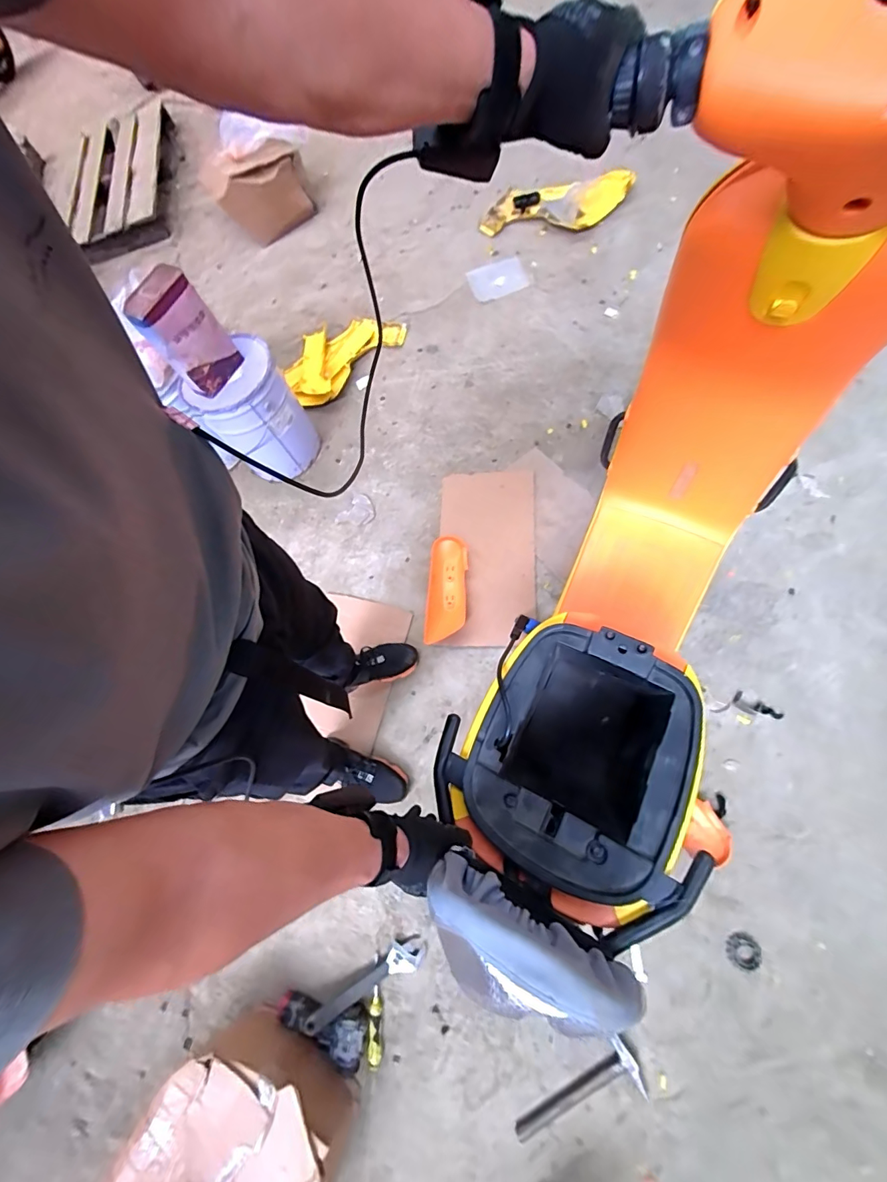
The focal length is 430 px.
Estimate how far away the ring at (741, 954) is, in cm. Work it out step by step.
Edges: (744, 931), (744, 971)
Actual size ≈ 8.5 cm
Size in the image = 971 - 931 = 40 px
Distance from the camera = focal length · actual size / size in the image = 430 · 8.5 / 40 = 91.4 cm
